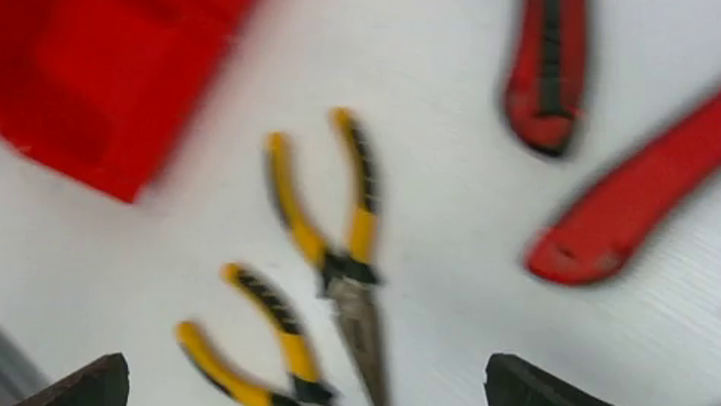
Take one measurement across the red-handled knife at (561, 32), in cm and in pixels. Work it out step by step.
True size ~ 2.8 cm
Endpoints: (521, 28), (585, 35)
Apparent size = sqrt((585 - 521)**2 + (35 - 28)**2) = 64 px
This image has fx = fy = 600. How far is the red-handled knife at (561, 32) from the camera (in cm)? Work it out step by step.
Distance = focal length * true size / apparent size = 600 * 2.8 / 64 = 26.2 cm
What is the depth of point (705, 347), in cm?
25.8
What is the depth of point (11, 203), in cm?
43.3
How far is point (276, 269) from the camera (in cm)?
34.2
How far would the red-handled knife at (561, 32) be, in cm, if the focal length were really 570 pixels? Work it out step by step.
Distance = focal length * true size / apparent size = 570 * 2.8 / 64 = 24.9 cm
